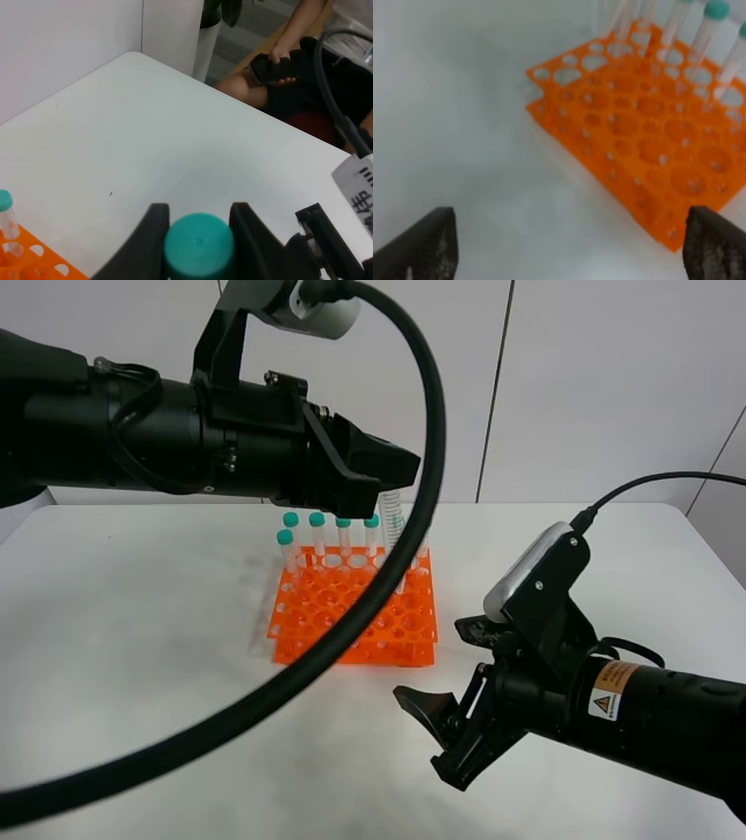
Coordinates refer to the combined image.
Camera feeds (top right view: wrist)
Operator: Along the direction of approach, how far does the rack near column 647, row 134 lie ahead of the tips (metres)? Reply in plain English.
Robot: The fingertips would draw level with the rack near column 647, row 134 after a forward move of 0.192 meters.
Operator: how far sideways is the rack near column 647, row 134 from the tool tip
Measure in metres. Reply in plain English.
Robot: The lateral shift required before the jaws line up with the rack near column 647, row 134 is 0.080 meters right.
